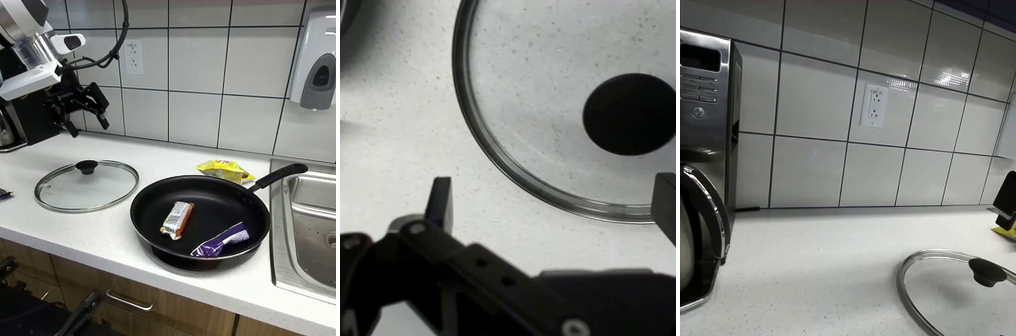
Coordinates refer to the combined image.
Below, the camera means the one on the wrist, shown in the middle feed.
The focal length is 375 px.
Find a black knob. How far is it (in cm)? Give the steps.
Pixel: (632, 114)
Edges: (632, 73), (632, 155)
Size in pixels = 155 − 73 = 82 px
Actual size ≈ 5.5 cm
Distance = focal length × actual size / size in pixels = 375 × 5.5 / 82 = 25.2 cm
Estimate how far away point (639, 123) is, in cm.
23.9
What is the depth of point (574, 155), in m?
0.340
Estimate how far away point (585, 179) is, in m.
0.350
